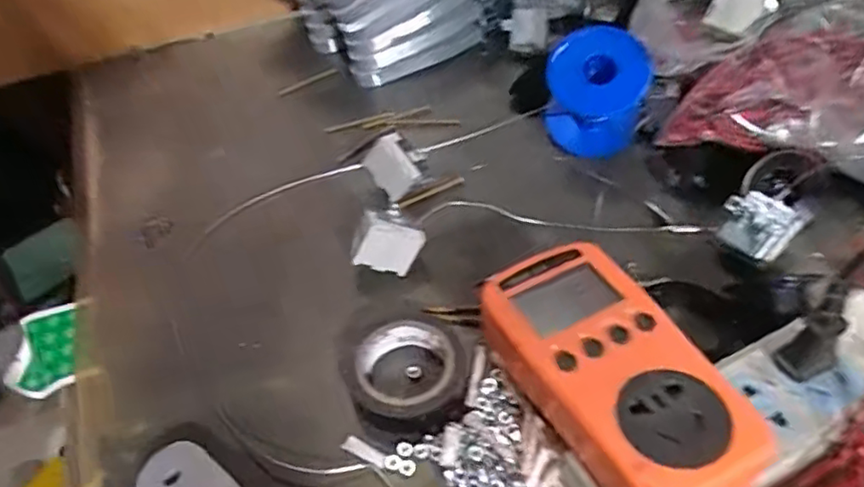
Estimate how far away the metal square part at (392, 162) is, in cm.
42.9
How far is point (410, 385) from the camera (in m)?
0.319
